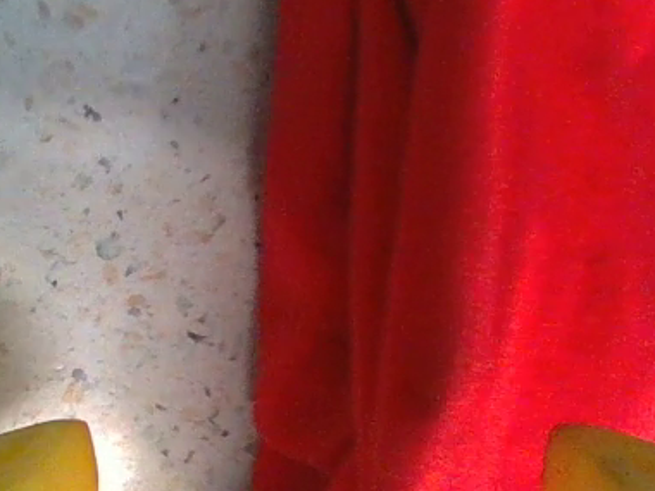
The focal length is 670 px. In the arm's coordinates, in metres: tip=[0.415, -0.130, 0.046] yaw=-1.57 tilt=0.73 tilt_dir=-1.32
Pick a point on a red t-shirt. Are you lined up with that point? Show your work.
Red t-shirt: pixel (548, 145)
Spot straight below the gripper: (193, 366)
Offset right in the image ~ 0.055 m
Offset up in the image ~ 0.037 m
Image right, in the arm's axes = (cos(yaw), sin(yaw)) = (cos(-1.57), sin(-1.57)) = (0.001, -1.000)
Image up, in the arm's axes = (-sin(yaw), cos(yaw)) = (1.000, 0.001)
Move = offset right * image right + offset up * image up = 0.055 * (0.001, -1.000) + 0.037 * (1.000, 0.001) = (0.037, -0.055) m
Target = tip + move = (0.415, -0.130) + (0.037, -0.055) = (0.452, -0.185) m
Length of the move = sqrt(0.037**2 + (-0.055)**2) = 0.066 m
Lined up (within 0.02 m)? 0.066 >= 0.02, so no
